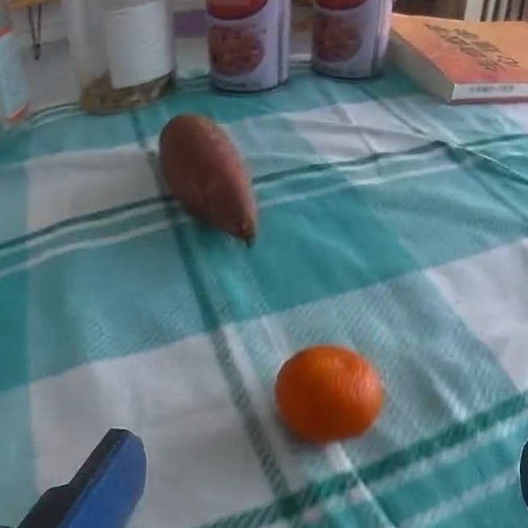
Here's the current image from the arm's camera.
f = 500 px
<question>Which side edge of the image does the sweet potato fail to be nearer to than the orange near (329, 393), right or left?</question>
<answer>right</answer>
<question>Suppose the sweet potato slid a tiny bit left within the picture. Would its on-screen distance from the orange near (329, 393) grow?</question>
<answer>yes</answer>
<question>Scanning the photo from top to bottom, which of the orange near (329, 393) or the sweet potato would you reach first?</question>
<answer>the sweet potato</answer>
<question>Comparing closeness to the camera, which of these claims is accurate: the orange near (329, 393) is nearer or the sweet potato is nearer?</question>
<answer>the orange is nearer</answer>
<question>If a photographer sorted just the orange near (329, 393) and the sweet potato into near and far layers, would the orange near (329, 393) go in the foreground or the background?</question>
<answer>the foreground</answer>
